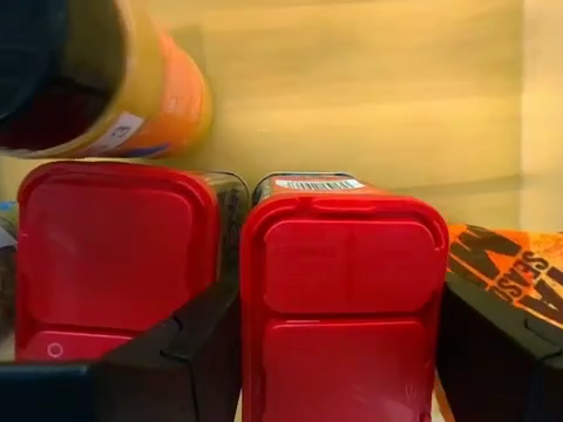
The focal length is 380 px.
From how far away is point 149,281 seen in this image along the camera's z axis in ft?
0.296

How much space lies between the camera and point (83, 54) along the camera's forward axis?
68mm

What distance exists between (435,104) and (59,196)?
0.146 metres

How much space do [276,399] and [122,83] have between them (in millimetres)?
74

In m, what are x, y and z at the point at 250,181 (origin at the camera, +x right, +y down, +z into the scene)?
(-0.013, -0.013, 0.168)

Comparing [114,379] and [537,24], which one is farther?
[537,24]

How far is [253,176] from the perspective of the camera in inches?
6.62

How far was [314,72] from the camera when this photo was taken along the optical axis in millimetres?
163

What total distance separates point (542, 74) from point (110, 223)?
0.602ft

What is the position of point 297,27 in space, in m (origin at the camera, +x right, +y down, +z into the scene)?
(0.007, -0.078, 0.162)

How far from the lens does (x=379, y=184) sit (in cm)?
16.7

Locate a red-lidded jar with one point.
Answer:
(344, 307)

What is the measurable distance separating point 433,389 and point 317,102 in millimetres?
121

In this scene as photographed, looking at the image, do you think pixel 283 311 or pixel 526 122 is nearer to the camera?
pixel 283 311

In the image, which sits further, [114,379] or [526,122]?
[526,122]

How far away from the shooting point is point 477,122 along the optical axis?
0.163 metres

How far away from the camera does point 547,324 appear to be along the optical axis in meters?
0.068

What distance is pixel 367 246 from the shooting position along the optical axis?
0.076 m
